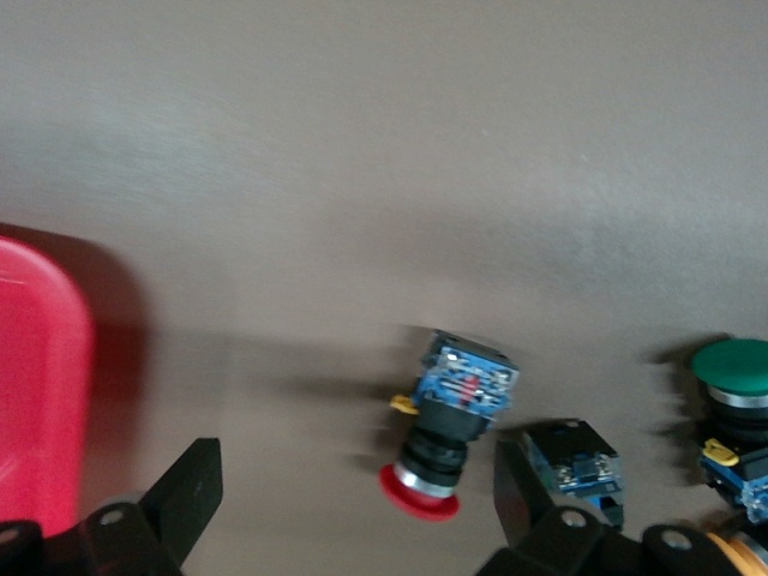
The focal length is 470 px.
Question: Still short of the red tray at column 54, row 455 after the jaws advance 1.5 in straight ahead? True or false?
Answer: False

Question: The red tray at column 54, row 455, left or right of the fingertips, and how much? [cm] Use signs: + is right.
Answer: -12.6

